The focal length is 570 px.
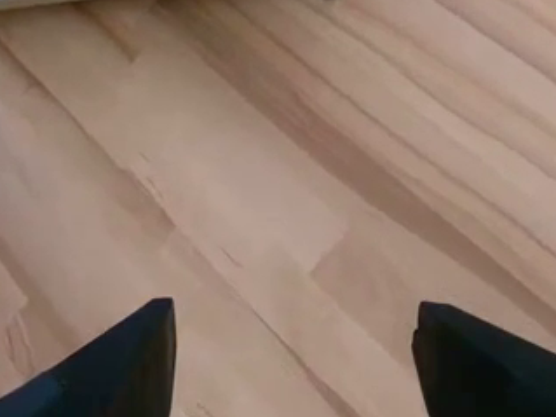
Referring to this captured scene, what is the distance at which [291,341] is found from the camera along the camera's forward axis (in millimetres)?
398

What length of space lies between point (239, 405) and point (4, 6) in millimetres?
399

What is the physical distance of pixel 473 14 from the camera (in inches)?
16.17

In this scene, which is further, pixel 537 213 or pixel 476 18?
pixel 476 18

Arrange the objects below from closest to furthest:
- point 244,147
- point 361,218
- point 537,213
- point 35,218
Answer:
point 537,213
point 361,218
point 244,147
point 35,218

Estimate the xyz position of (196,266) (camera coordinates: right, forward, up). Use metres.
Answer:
(-0.064, 0.433, -0.045)

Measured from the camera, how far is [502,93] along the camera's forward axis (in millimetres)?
393

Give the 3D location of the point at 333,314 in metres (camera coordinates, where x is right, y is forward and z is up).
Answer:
(0.038, 0.394, -0.074)

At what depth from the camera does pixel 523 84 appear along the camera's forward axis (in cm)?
39.0

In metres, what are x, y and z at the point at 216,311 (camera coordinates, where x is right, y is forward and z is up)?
(-0.046, 0.419, -0.077)

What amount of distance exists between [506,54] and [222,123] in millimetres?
212

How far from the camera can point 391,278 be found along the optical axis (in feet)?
1.272

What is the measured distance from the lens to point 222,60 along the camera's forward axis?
46.3cm

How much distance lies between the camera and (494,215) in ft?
1.240

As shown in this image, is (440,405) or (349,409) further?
(349,409)

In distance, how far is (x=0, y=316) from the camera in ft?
1.564

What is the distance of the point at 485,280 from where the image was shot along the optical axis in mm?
371

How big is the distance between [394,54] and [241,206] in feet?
0.522

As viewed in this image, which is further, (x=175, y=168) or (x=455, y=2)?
(x=175, y=168)

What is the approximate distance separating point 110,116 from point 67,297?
0.159m

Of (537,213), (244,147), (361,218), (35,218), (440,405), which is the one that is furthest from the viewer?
(35,218)

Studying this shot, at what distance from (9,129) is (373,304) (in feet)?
1.210

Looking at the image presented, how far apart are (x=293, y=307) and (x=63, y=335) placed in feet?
0.650
